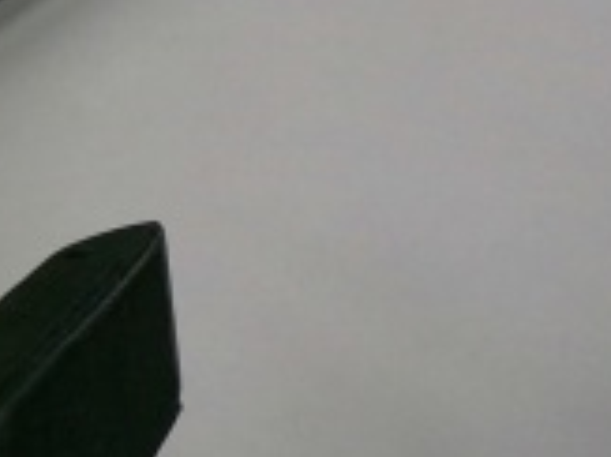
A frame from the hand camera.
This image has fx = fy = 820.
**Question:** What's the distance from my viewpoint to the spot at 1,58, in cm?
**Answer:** around 30.0 cm

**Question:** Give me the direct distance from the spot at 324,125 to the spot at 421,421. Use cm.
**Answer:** around 10.4 cm

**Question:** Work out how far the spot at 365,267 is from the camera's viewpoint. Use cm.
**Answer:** around 22.2 cm

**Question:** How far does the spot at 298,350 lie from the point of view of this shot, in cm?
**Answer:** around 21.0 cm

